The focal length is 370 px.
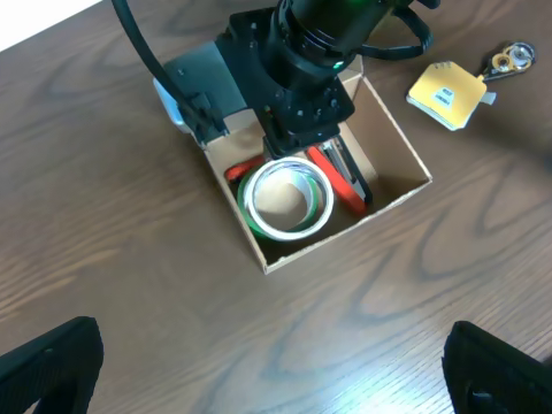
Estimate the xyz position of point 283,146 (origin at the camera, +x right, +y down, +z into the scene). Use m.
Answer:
(0.005, -0.044, 0.276)

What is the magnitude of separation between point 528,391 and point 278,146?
22.7cm

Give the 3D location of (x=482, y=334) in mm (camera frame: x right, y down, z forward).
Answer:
(47, 29, 85)

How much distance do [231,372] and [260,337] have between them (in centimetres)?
4.9

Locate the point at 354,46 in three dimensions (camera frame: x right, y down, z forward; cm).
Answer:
(4.6, -9.4, 22.0)

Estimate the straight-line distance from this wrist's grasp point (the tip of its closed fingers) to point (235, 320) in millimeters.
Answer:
357

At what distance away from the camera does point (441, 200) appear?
475 mm

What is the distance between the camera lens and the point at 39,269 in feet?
1.471

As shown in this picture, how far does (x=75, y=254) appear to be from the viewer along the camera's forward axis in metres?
0.453

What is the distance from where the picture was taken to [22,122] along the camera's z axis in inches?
19.65

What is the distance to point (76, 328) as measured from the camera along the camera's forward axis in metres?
0.089

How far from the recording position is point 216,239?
1.509ft

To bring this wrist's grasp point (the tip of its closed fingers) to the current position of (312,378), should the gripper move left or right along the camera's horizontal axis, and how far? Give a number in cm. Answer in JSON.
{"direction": "right", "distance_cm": 4.3}

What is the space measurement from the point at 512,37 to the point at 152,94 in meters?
0.522

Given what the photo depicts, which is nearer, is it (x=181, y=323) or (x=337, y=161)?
(x=181, y=323)

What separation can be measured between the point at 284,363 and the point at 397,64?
424 millimetres

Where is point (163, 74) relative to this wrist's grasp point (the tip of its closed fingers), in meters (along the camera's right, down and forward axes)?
(-0.070, -0.120, 0.145)

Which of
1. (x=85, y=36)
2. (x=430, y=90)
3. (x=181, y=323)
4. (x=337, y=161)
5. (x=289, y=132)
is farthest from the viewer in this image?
(x=85, y=36)

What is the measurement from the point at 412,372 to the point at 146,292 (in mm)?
321

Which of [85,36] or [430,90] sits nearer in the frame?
[430,90]

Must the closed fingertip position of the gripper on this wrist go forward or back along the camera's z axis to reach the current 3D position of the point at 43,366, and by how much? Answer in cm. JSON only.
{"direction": "back", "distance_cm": 2.0}

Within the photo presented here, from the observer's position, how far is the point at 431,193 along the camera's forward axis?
478mm

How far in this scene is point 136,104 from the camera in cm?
50.8

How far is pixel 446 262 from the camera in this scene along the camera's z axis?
0.455 metres

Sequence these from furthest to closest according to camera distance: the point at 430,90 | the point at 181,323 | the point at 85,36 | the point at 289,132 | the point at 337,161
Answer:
the point at 85,36 → the point at 430,90 → the point at 337,161 → the point at 181,323 → the point at 289,132

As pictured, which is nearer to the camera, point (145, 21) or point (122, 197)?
point (122, 197)

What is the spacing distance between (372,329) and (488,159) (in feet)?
0.886
